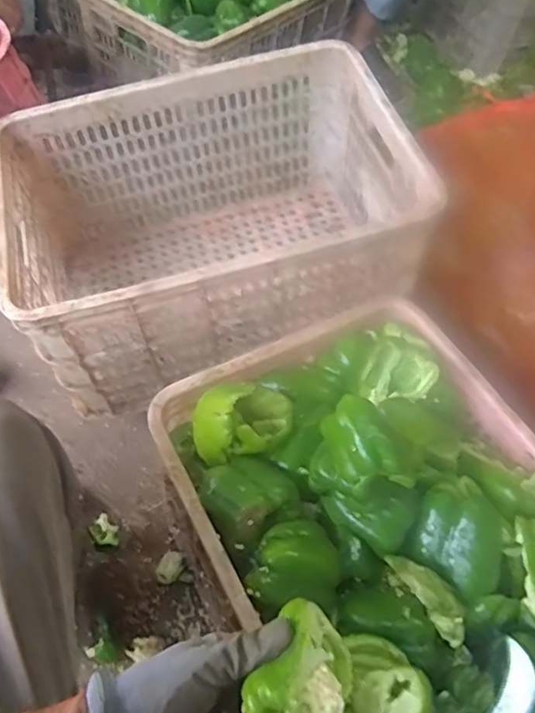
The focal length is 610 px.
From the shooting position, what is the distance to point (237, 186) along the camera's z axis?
3.699 feet

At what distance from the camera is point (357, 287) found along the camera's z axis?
2.768 feet

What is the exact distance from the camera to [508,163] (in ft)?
3.600

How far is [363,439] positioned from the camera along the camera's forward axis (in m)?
0.577

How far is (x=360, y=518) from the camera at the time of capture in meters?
0.615

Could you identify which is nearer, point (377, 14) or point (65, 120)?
point (65, 120)

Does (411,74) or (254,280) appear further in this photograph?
(411,74)

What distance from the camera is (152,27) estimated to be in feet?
3.887

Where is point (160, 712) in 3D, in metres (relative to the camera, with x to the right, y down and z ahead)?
(-0.062, 0.203, 0.366)

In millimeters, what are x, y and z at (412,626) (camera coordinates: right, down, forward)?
(128, 238, 572)

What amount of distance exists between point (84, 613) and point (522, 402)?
726mm

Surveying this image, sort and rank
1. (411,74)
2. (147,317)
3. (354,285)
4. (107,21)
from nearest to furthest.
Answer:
(147,317) → (354,285) → (107,21) → (411,74)

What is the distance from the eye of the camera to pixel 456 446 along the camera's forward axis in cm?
69.8

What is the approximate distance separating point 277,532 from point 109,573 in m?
0.395

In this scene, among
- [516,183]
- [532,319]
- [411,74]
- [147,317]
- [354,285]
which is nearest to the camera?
[147,317]

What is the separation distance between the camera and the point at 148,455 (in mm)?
979

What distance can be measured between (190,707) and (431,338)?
0.533 meters

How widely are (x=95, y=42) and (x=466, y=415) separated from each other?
1.136 meters

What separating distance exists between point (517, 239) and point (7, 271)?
78.4cm

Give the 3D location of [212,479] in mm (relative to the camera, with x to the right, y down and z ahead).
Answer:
(-56, 120, 618)

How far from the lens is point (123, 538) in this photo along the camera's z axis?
0.901 metres

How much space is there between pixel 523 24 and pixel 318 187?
1.067 m

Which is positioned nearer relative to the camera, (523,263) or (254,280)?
(254,280)
